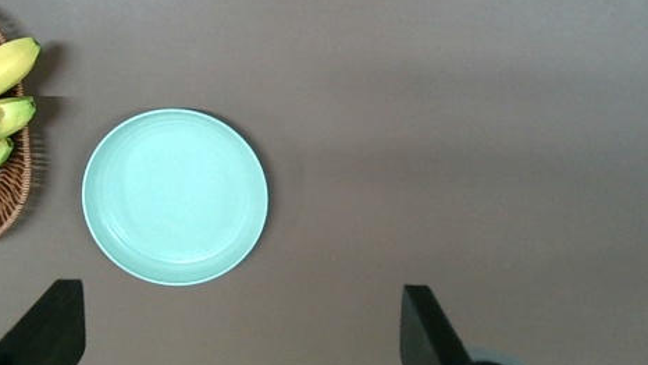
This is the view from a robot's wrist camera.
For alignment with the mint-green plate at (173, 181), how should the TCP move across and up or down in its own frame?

Left by 4.2 inches, down by 2.1 inches

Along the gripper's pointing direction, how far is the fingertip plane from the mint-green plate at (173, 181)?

~16.8 inches

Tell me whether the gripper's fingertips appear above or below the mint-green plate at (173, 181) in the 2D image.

Below

